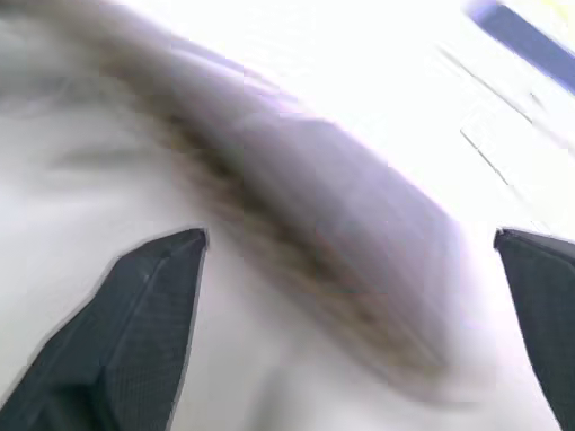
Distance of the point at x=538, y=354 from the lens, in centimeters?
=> I'd say 8.1 centimeters.
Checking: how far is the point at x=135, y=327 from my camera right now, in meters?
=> The point at x=135, y=327 sits about 0.064 meters away.
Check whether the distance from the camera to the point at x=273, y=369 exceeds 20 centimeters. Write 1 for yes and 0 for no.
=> 0
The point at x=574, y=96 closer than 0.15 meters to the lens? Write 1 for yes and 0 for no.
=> 0
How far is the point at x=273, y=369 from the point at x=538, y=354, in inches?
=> roughly 3.0 inches
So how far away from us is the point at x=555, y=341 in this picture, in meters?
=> I'd estimate 0.075 meters.
